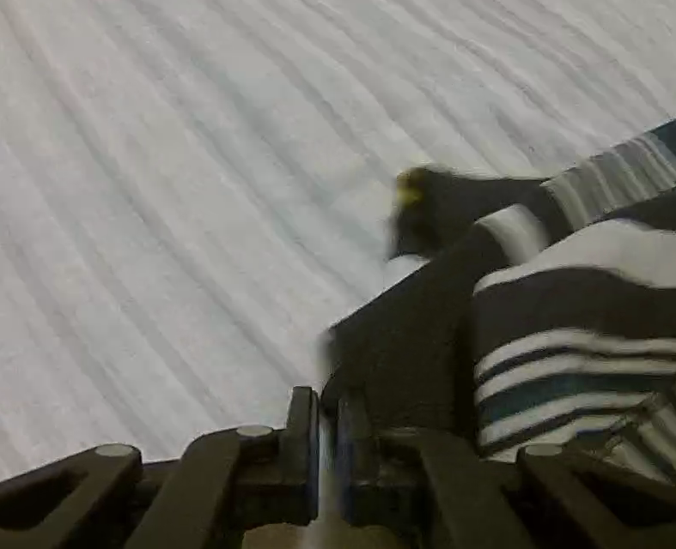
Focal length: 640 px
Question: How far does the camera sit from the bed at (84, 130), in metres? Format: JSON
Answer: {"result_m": 0.199}

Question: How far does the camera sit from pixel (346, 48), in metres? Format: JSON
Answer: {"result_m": 0.240}

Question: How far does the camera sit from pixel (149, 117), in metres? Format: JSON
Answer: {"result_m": 0.206}

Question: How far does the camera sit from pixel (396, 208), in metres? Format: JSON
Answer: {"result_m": 0.206}

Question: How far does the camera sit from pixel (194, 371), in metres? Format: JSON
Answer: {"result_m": 0.169}

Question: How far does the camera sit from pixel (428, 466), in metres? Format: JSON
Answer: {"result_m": 0.094}

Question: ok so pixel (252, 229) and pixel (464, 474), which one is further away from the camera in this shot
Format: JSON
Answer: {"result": "pixel (252, 229)"}

